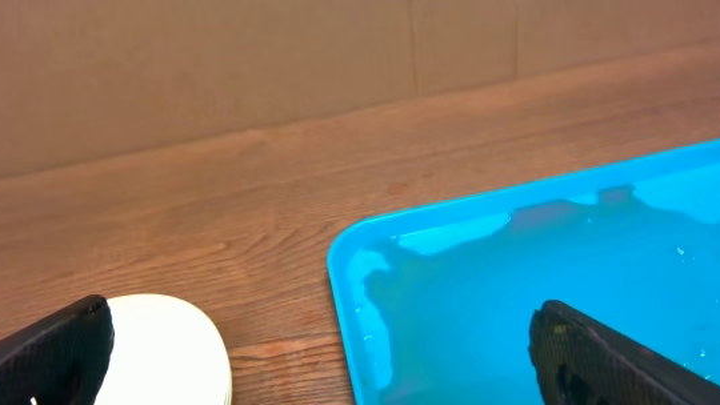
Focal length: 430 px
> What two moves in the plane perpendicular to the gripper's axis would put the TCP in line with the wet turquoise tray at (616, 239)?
Go 217 millimeters right and 116 millimeters down.
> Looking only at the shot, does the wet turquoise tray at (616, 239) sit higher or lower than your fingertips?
The wet turquoise tray at (616, 239) is higher in the shot.
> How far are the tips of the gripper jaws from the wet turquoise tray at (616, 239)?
Close to 313 millimeters.
